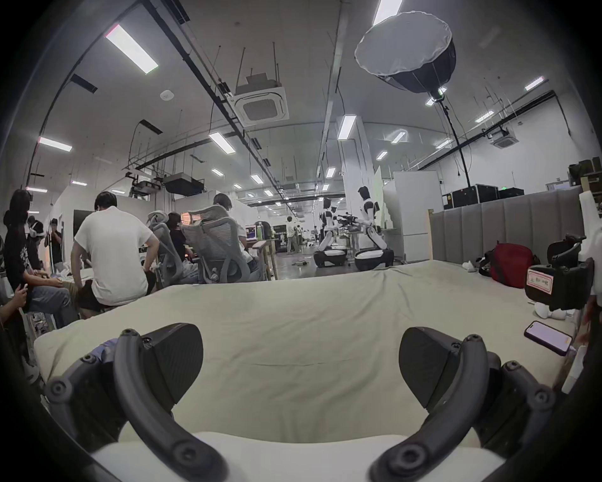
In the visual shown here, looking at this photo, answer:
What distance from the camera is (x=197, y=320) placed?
0.555 metres

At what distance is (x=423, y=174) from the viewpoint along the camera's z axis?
279.9cm

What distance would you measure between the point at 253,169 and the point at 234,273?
7.204m

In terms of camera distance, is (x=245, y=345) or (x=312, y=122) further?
(x=312, y=122)

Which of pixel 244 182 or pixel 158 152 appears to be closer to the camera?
pixel 158 152

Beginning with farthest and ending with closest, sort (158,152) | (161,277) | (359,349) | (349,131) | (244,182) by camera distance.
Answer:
(244,182)
(158,152)
(349,131)
(161,277)
(359,349)

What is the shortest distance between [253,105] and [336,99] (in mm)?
3319

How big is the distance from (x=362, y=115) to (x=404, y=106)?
1.642 m

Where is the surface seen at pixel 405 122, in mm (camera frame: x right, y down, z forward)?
(4216, -4815, 5440)

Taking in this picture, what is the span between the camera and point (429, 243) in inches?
44.51

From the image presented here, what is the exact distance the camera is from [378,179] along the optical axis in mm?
3675

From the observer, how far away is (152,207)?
19.456 feet

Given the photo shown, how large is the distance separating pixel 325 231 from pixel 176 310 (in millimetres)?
3583

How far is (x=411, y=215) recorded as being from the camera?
2.890 meters

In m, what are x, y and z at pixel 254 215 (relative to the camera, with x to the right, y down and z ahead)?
(-2.119, -1.169, 7.991)

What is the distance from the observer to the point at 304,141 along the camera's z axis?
6.827 m

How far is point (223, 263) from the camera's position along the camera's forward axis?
135.5 centimetres

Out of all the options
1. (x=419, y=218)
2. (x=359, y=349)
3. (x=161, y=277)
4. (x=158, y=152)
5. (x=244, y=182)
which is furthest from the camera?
(x=244, y=182)

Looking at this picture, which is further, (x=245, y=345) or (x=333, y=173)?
(x=333, y=173)

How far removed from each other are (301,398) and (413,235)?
3.387 meters

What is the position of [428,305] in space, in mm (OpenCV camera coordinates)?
(424, 214, 479)

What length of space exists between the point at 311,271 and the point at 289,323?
3.248 metres

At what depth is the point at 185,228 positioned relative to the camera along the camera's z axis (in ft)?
4.053
